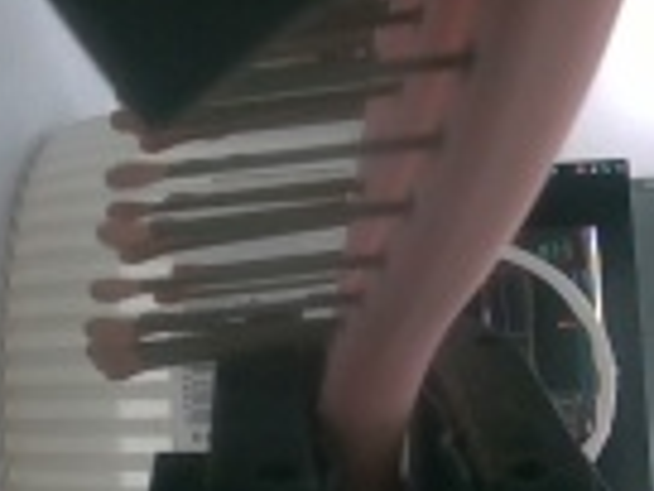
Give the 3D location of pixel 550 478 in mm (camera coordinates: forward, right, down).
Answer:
(73, 15, 16)

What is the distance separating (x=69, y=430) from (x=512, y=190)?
17.5 cm

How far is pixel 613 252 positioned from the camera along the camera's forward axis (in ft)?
6.17

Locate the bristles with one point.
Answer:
(247, 209)

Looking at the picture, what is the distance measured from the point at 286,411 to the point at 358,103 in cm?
2.5

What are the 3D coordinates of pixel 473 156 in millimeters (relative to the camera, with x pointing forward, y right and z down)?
(75, 10, -6)

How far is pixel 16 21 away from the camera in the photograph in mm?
266

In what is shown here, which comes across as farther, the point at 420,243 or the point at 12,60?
the point at 12,60

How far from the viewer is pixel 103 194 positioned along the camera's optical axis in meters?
0.25

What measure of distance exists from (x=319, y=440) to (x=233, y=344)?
11mm

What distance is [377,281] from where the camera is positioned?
8.2cm

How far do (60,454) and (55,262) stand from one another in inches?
1.76

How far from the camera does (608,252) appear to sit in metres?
1.88

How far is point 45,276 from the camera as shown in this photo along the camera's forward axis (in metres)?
0.24

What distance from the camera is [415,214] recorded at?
0.257 feet

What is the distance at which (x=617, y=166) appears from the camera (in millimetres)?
1894
